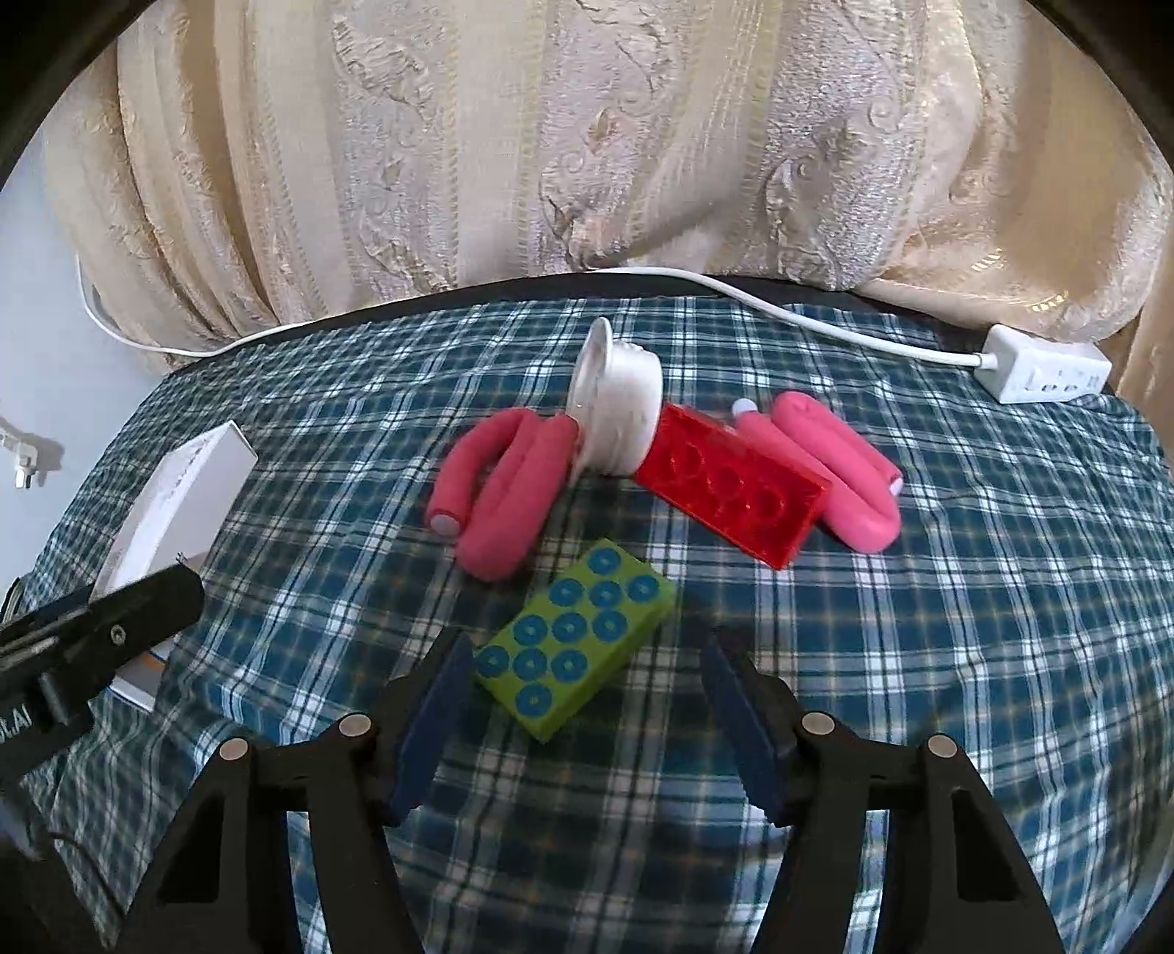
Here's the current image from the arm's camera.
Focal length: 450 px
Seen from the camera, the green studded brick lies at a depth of 124 millimeters.
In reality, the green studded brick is 32 millimeters wide.
